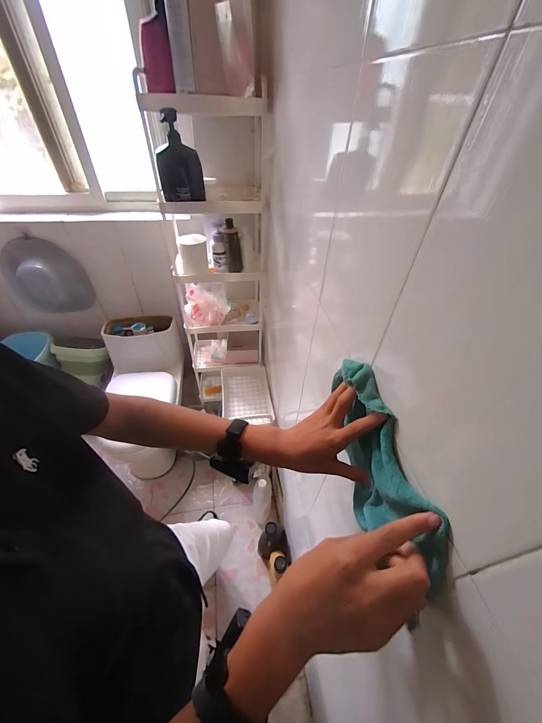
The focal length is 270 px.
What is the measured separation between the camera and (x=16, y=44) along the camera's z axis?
91.2 centimetres

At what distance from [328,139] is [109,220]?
99.1cm

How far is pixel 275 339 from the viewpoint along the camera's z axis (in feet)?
3.955

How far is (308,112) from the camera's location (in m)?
0.737

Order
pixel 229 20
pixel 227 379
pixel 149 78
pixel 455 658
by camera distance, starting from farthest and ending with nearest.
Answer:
pixel 227 379
pixel 149 78
pixel 229 20
pixel 455 658

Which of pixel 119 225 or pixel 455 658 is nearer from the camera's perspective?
pixel 455 658

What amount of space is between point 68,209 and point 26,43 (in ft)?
1.660

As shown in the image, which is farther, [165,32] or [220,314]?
[220,314]

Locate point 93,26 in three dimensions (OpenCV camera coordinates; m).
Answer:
(-0.663, -1.249, 1.014)

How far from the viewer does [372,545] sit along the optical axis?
239mm

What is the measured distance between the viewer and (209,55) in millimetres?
754

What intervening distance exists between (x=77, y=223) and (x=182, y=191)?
74.3cm

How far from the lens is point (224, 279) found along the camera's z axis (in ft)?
3.241

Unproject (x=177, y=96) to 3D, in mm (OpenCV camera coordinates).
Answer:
(-227, -644, 661)

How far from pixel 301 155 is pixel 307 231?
0.246m

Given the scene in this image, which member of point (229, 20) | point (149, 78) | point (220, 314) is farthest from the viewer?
point (220, 314)

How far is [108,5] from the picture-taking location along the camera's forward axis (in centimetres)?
94.0

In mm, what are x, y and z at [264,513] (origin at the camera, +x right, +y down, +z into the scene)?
(-32, 698, 1266)

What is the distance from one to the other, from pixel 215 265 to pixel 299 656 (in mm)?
1054

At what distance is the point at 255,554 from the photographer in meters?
1.185

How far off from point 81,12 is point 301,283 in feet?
4.182

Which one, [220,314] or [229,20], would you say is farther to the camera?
[220,314]

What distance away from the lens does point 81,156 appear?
1.126 meters
